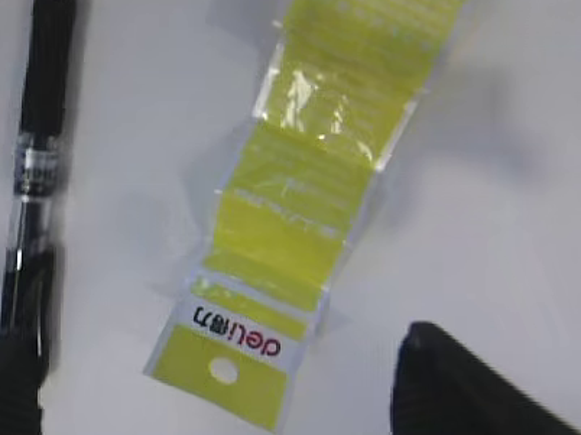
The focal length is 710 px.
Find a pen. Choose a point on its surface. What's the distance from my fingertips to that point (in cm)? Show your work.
Where the fingertips would meet: pixel (210, 345), depth: about 12.1 cm
Pen: pixel (26, 288), depth: about 21.1 cm
Forward = object depth - fingertip depth = 21.1 - 12.1 = 9.0 cm
Right of the fingertips: about -5.5 cm
Down from the fingertips: about 0.2 cm
Distance = sqrt(forward^2 + right^2 + down^2) = sqrt(9.0^2 + (-5.5)^2 + 0.2^2) = 10.5 cm
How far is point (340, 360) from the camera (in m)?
0.20
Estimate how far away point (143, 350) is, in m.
0.22
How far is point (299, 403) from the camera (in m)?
0.21
